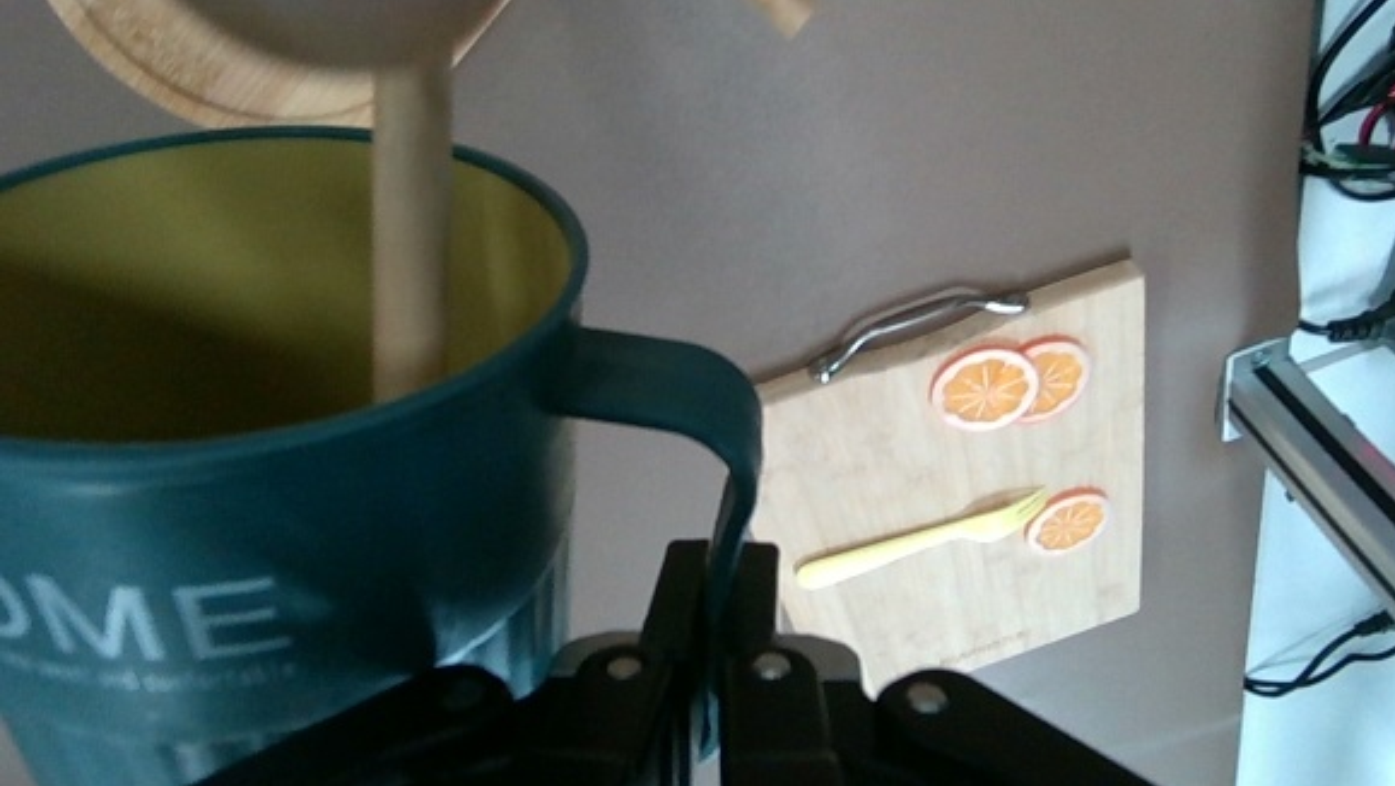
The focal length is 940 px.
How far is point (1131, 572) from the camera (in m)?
0.648
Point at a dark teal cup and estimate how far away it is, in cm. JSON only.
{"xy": [244, 546], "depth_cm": 9.1}
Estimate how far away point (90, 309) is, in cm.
14.3
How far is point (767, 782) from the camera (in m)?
0.091
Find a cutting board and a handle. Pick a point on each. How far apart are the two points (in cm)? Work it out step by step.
Cutting board: at (863, 461), depth ≈ 51.5 cm
Handle: at (837, 567), depth ≈ 55.6 cm
Gap across the image ≈ 7.3 cm
Depth gap = 55.6 - 51.5 = 4.1 cm
Straight-line distance = √(gap across the image² + depth gap²) = √(7.3² + 4.1²) = 8.4 cm
